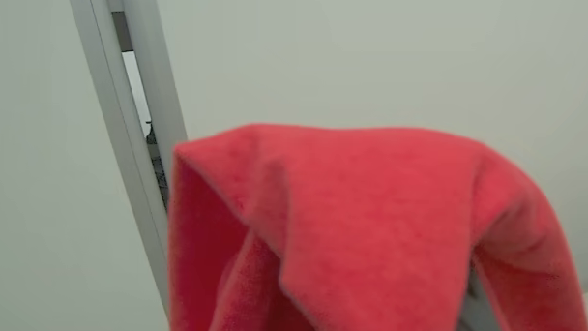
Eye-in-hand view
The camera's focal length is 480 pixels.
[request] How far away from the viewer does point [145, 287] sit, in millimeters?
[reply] Approx. 649 millimeters.
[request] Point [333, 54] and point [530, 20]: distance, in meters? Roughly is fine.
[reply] Approx. 0.34 meters.
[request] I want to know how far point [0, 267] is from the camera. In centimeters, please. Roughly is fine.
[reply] Approx. 59 centimeters.
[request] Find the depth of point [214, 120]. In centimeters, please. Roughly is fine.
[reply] Approx. 61 centimeters.
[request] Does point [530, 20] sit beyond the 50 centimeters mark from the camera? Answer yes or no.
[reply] Yes.
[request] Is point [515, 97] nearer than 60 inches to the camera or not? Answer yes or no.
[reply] Yes.
